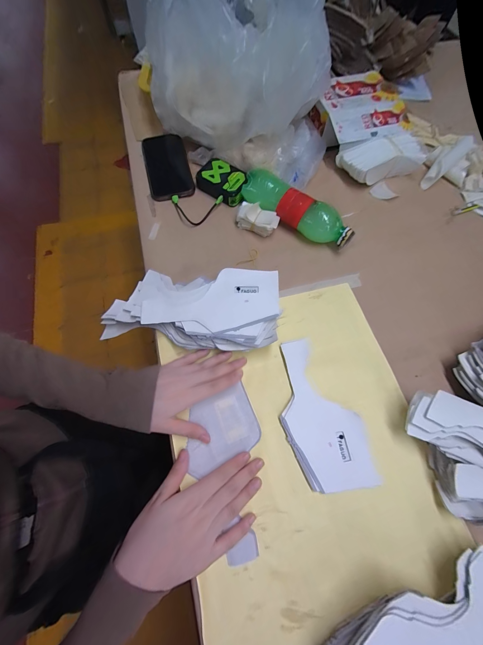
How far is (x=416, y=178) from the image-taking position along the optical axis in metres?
0.504

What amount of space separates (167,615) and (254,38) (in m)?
1.577

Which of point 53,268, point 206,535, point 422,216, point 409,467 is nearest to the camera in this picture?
point 206,535

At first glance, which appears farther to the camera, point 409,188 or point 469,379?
point 409,188

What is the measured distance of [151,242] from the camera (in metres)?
0.438

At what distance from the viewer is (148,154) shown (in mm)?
533

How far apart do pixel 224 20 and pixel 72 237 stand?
3.950ft

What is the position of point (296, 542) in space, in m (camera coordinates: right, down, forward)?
(0.062, 0.249, 0.288)

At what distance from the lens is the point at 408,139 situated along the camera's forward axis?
473mm

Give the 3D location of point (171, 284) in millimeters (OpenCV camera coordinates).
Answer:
(-105, -57, 381)

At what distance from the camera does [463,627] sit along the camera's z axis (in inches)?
9.22

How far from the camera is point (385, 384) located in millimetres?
356

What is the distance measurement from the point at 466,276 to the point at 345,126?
0.343 m

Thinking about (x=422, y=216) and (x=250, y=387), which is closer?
(x=250, y=387)

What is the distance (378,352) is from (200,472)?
293 mm

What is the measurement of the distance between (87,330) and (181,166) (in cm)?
88.8

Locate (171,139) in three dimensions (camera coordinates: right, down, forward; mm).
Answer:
(-144, -376, 521)

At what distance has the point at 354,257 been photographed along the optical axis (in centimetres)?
43.4

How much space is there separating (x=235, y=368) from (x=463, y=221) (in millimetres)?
505

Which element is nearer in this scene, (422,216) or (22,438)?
(22,438)

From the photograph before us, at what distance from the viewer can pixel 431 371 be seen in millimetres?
361

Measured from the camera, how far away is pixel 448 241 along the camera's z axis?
453 millimetres

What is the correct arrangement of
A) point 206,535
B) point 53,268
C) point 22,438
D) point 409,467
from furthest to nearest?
1. point 53,268
2. point 22,438
3. point 409,467
4. point 206,535
